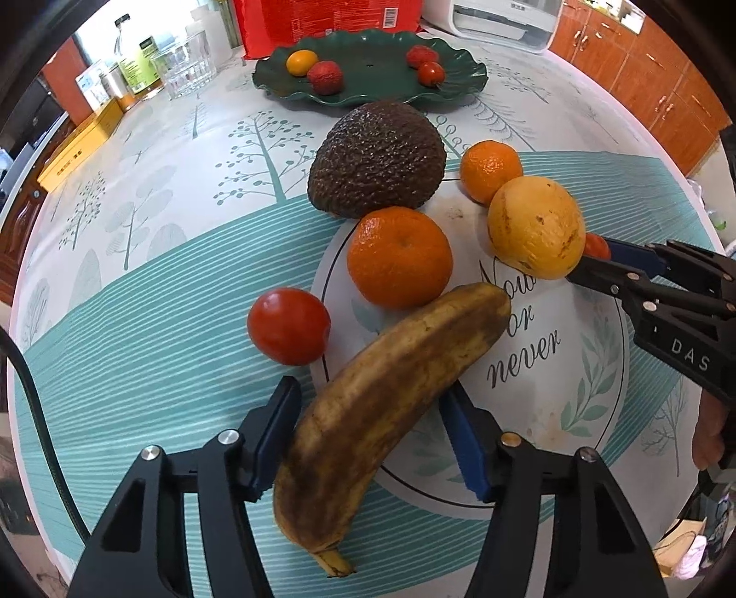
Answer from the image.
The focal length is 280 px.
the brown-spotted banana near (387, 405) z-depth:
8.8 cm
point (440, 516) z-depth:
10.3 cm
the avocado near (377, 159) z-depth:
10.9 cm
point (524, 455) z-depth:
6.3 cm
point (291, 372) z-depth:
12.7 cm
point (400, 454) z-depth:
11.4 cm
